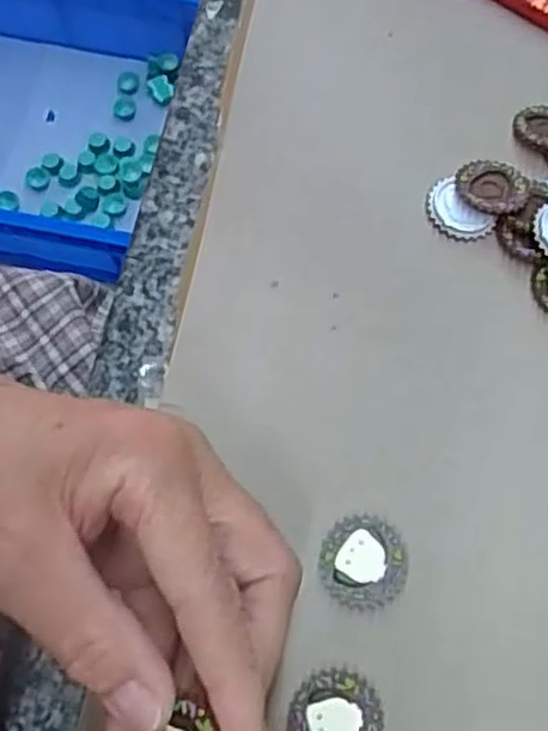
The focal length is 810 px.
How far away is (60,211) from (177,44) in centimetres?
31.9

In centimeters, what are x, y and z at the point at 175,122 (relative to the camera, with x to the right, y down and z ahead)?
(-4.3, -10.7, 34.8)

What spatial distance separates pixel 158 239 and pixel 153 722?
0.602 ft

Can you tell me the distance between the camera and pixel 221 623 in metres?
0.21

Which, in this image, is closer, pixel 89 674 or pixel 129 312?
pixel 89 674

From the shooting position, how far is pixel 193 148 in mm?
344

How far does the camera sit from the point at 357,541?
27.6 cm

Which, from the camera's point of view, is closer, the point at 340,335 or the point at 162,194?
the point at 340,335

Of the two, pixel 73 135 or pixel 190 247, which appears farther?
pixel 73 135

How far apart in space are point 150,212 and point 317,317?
0.09 m

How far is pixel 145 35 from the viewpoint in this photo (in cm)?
121.9

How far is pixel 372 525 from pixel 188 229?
141 millimetres

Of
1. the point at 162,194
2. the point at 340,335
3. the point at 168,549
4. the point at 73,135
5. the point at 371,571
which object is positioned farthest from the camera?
the point at 73,135

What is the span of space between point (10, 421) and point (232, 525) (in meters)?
0.07

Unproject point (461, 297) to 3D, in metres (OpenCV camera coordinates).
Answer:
(0.072, -0.027, 0.305)

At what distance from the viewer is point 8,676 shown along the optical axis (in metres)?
0.28

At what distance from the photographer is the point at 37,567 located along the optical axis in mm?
211

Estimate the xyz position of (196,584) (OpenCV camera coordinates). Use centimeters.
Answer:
(-1.9, 5.4, 21.0)

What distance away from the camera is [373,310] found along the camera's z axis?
308 mm

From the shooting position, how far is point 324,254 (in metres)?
0.32

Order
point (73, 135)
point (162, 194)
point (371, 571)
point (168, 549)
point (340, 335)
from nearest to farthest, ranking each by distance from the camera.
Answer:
point (168, 549) → point (371, 571) → point (340, 335) → point (162, 194) → point (73, 135)

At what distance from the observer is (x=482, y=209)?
0.30m

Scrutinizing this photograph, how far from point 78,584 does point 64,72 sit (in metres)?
1.21
